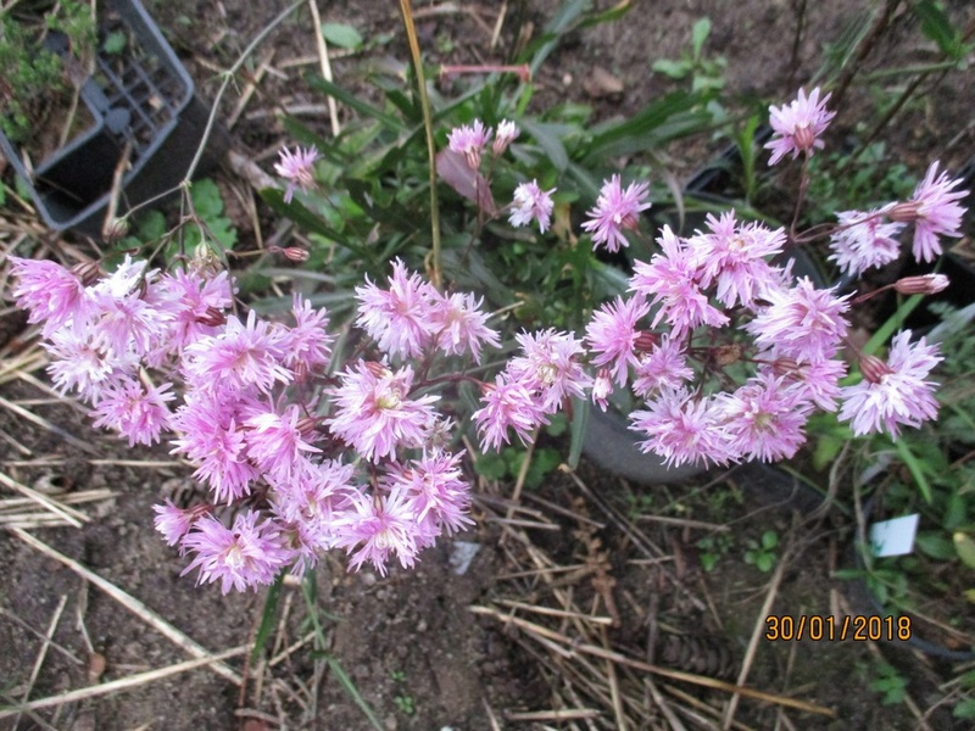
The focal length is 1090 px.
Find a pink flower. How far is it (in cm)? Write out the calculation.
Location: (379, 411)
Opposite edges: (334, 392), (425, 429)
Size in pixels = √((425 - 334)² + (429 - 392)²) = 98 px
True size ≈ 2.7 cm
Distance = focal length × true size / size in pixels = 1090 × 2.7 / 98 = 30.0 cm
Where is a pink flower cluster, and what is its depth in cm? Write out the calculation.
Location: (269, 408)
Opposite edges: (16, 296), (464, 481)
Size in pixels = √((464 - 16)² + (481 - 296)²) = 485 px
True size ≈ 13.5 cm
Distance = focal length × true size / size in pixels = 1090 × 13.5 / 485 = 30.3 cm
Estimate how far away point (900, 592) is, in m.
0.418
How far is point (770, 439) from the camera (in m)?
0.299
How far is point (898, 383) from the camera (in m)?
0.288
